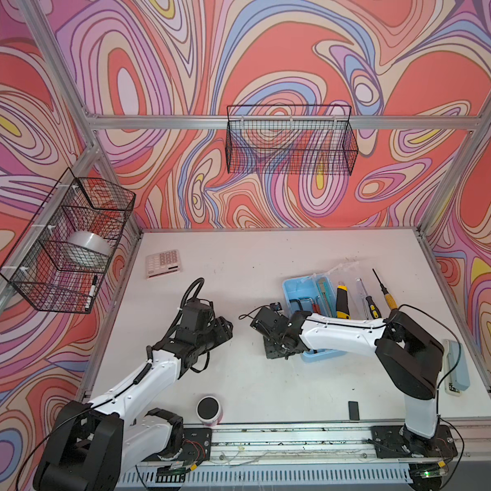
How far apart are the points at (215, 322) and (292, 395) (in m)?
0.30
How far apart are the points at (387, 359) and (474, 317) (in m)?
0.69
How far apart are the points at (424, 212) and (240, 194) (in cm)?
75.2
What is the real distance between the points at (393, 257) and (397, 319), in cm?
70.5
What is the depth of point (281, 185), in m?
1.13
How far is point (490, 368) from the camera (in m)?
0.92
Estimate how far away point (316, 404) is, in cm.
82.4
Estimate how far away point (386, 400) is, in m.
0.83
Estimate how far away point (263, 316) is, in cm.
71.2
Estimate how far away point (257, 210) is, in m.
1.22
